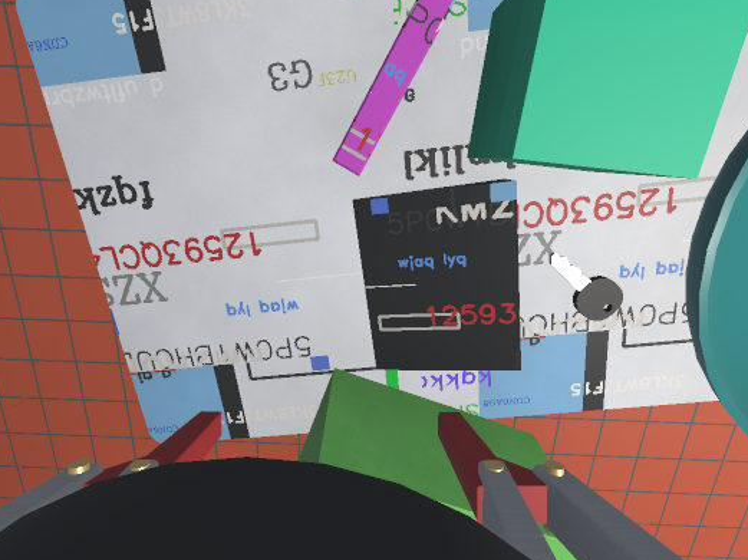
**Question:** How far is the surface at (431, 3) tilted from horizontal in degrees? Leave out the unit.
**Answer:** 0

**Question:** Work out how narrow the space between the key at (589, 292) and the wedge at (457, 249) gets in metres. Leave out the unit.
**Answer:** 0.02

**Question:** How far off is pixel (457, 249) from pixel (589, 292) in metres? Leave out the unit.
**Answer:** 0.07

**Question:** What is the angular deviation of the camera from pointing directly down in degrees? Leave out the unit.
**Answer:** 18

